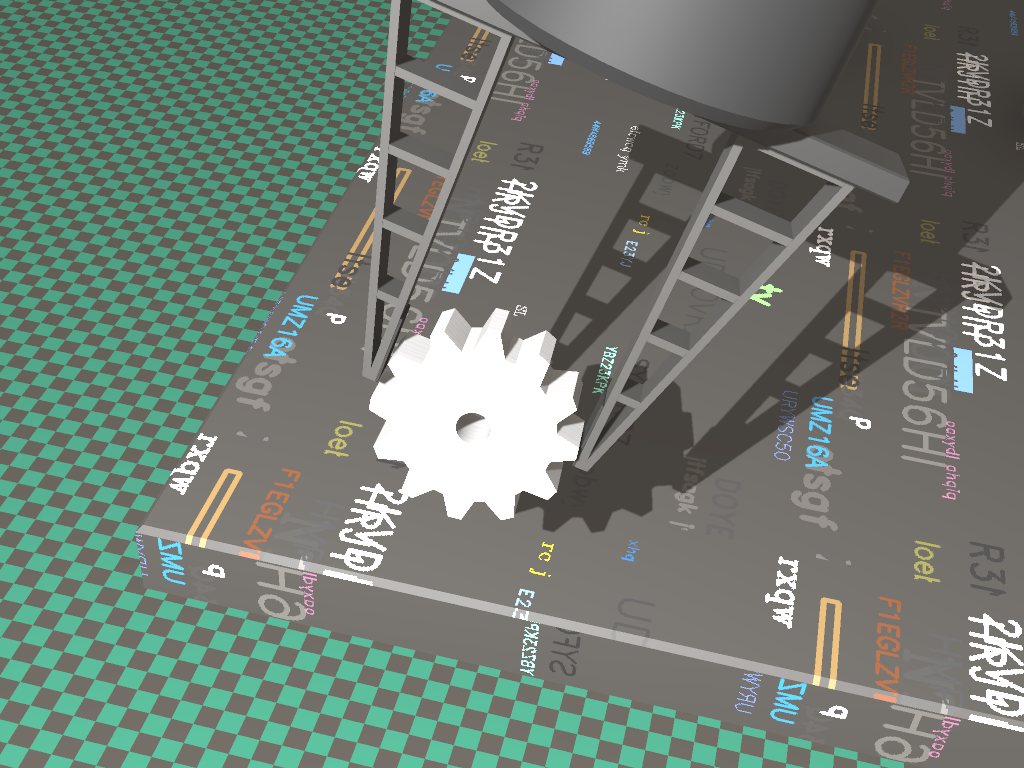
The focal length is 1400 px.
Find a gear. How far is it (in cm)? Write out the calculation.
Pixel: (490, 388)
Opposite edges: (390, 368), (570, 460)
Size in pixels = √((570 - 390)² + (460 - 368)²) = 202 px
True size ≈ 4.8 cm
Depth = focal length × true size / size in pixels = 1400 × 4.8 / 202 = 33.3 cm
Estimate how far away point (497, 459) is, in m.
0.338
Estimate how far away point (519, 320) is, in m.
0.525
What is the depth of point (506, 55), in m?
0.305
